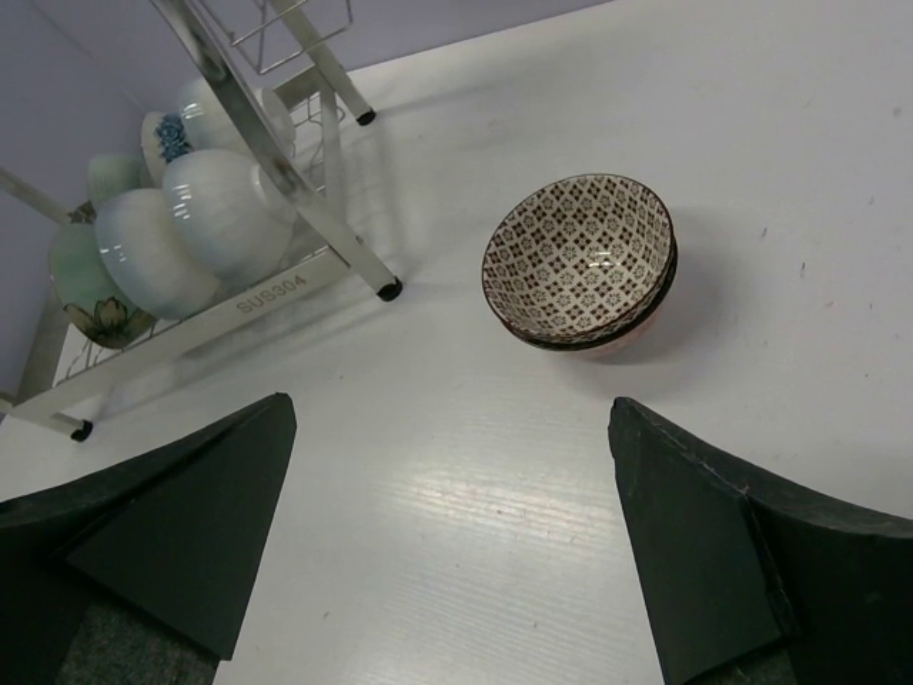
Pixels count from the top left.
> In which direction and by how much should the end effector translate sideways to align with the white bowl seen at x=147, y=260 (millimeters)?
Left 256 millimetres.
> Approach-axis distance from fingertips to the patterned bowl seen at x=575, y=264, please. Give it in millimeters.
207 millimetres.
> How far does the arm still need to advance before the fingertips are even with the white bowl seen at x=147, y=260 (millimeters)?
255 millimetres.
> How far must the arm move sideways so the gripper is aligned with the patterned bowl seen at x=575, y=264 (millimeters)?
Right 77 millimetres.
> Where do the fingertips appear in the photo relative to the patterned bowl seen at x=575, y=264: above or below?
Below.
